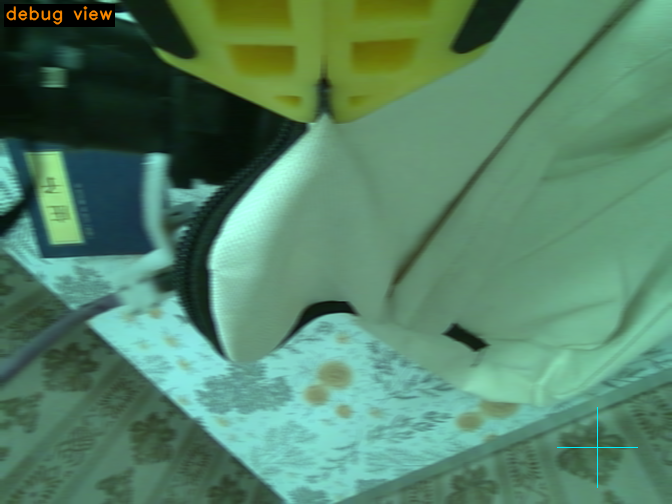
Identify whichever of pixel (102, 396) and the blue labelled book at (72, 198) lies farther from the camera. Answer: pixel (102, 396)
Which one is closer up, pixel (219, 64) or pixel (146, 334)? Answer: pixel (219, 64)
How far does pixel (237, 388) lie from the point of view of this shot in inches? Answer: 19.7 in
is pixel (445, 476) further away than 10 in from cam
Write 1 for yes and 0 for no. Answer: 1
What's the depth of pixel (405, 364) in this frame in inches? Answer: 17.4 in
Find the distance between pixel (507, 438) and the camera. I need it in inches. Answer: 18.2 in
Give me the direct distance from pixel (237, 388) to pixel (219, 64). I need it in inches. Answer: 19.2 in
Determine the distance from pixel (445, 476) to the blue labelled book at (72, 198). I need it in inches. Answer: 21.0 in
